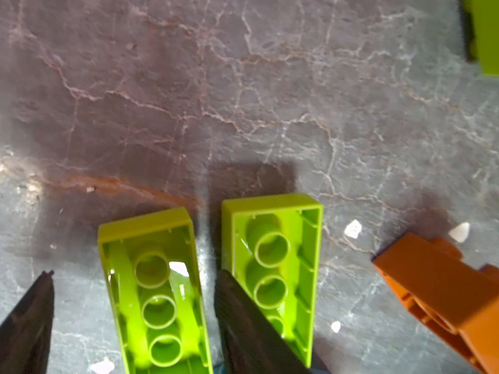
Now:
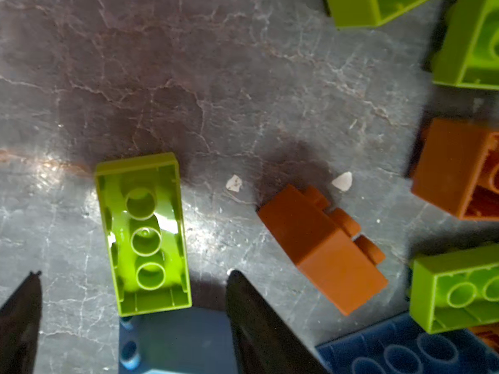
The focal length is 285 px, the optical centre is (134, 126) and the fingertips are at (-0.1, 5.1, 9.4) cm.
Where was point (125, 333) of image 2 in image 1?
out of view
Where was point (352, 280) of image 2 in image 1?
out of view
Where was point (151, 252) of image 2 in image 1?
[275, 304]
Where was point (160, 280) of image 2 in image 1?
[280, 335]
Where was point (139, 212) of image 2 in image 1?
[268, 258]
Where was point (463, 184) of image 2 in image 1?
out of view
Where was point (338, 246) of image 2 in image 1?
out of view
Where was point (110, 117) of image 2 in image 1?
[237, 150]
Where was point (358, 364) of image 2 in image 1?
out of view
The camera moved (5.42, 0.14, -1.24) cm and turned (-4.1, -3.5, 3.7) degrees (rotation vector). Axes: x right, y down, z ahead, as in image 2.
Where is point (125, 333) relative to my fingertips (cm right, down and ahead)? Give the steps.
Match in image 1: out of view, so can't triangulate
Estimated depth ≈ 12.7 cm
Right of the camera ≈ -0.4 cm
Down from the camera ≈ 8.6 cm
From the fingertips = (right, down, depth) - fingertips = (-0.4, 8.6, 12.7) - (-0.1, 5.1, 9.4) = (-0.3, 3.5, 3.3) cm
Would closing now pinch that exact spot? no
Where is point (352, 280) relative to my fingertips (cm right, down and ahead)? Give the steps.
Match in image 1: out of view, so can't triangulate
Estimated depth ≈ 10.0 cm
Right of the camera ≈ 7.7 cm
Down from the camera ≈ 5.1 cm
From the fingertips = (right, down, depth) - fingertips = (7.7, 5.1, 10.0) - (-0.1, 5.1, 9.4) = (7.8, 0.0, 0.6) cm
Would closing now pinch that exact spot? no
